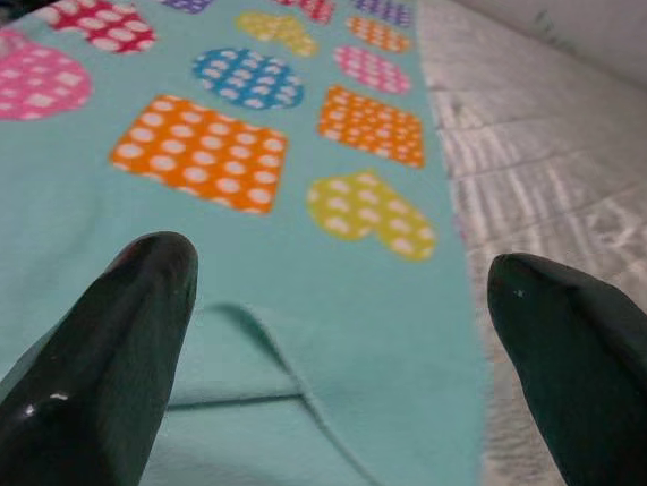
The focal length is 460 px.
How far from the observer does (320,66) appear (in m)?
0.636

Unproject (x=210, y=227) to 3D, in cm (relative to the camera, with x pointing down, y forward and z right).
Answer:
(-1.2, 35.2, -8.7)

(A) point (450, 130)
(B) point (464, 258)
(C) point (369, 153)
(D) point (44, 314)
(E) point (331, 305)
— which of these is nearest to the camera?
(D) point (44, 314)

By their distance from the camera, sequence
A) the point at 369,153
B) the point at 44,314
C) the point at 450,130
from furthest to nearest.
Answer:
the point at 450,130 → the point at 369,153 → the point at 44,314

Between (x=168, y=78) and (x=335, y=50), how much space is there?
1.018ft

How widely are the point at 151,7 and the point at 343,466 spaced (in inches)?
22.81

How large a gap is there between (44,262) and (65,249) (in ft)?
0.049

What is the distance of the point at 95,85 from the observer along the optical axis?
0.424m

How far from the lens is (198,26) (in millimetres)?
587

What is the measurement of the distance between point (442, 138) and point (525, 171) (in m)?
0.129

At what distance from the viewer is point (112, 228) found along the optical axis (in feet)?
1.041

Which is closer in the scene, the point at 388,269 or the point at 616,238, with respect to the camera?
the point at 388,269

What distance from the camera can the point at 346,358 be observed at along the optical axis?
1.005ft

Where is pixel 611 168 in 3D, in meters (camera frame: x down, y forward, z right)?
(-0.127, 0.777, 0.486)

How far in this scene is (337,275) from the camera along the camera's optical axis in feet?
1.194

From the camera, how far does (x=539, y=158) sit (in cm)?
69.5

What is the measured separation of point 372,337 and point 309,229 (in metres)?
0.110

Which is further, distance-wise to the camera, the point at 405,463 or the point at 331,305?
the point at 331,305

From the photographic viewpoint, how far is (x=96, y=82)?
0.429m

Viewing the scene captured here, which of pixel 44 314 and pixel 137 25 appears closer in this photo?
pixel 44 314

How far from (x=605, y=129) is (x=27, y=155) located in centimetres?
100.0

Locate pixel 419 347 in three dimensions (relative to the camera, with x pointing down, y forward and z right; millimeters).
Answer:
(77, 340, 71)

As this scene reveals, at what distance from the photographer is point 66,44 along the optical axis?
1.487ft
